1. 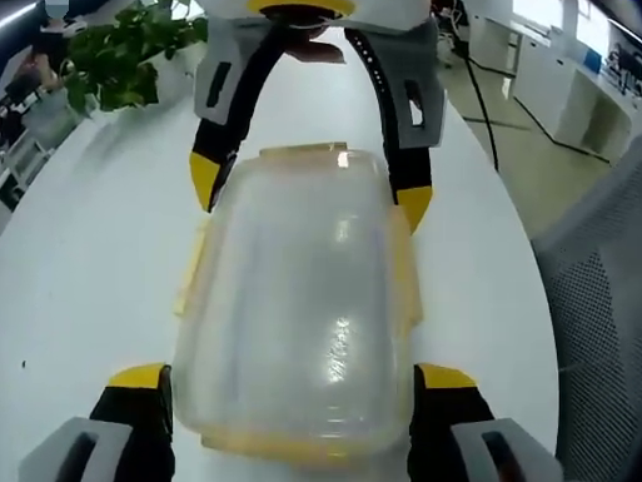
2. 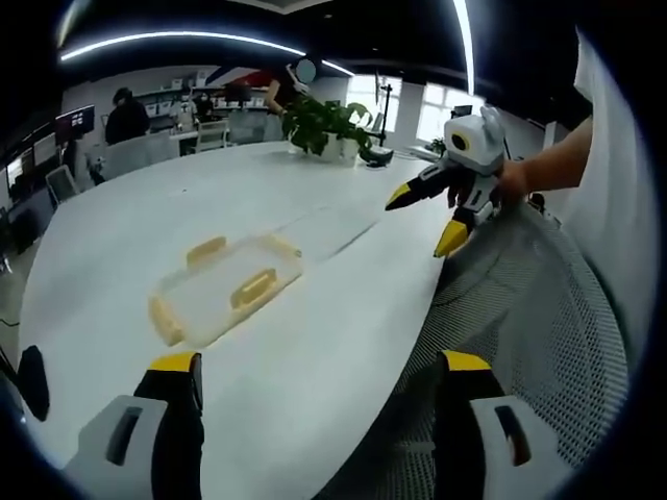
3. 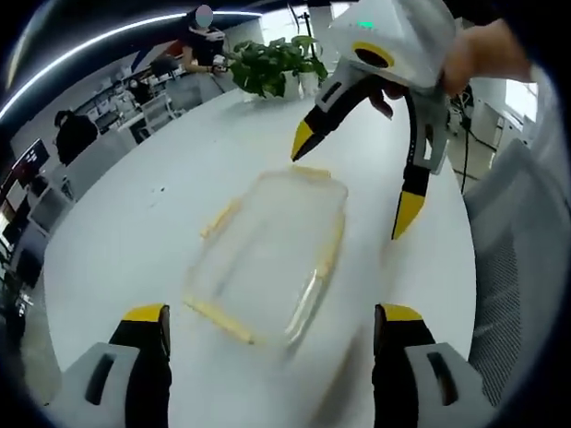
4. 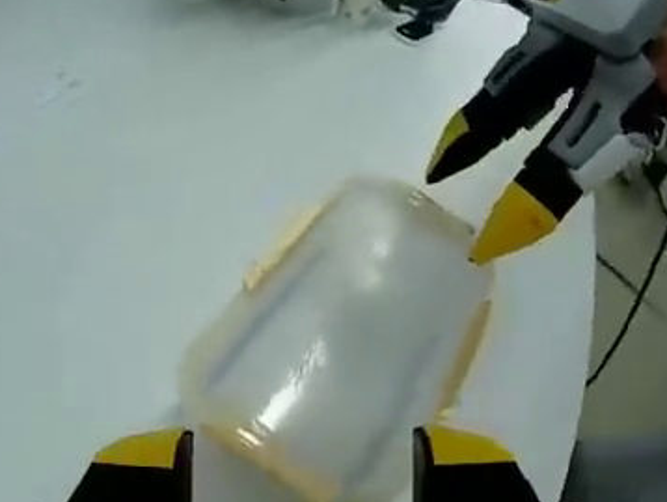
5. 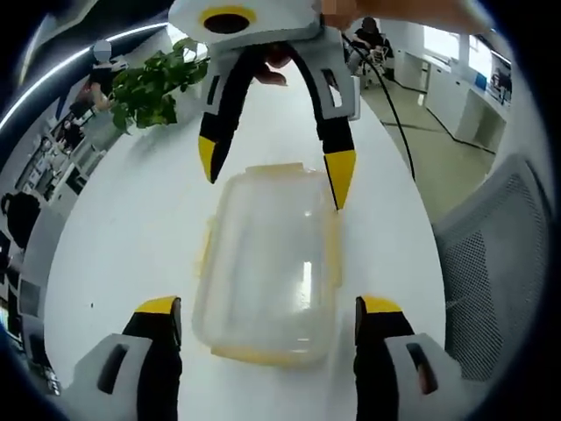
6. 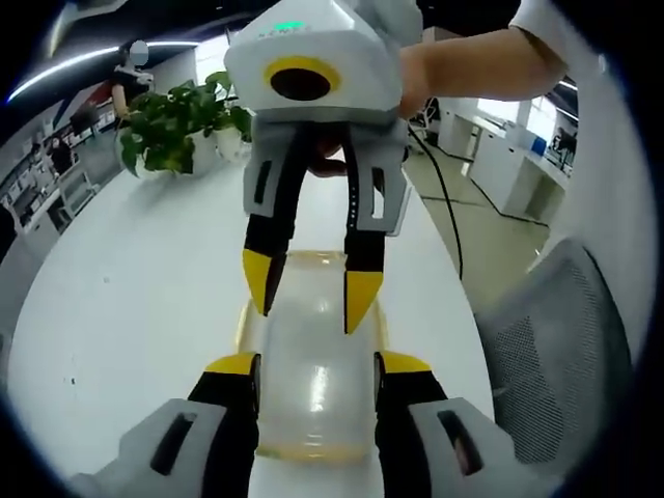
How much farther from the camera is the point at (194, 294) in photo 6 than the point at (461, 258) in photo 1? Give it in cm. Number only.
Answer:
6.0
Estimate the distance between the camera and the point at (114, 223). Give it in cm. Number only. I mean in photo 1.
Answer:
26.9
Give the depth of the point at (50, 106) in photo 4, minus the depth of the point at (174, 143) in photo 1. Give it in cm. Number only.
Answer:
-5.4
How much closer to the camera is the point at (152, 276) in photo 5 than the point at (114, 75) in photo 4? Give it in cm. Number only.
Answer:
12.4
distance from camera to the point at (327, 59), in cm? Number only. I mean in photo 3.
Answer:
343.1
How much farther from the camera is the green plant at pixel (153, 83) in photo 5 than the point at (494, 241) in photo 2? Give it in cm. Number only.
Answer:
5.1
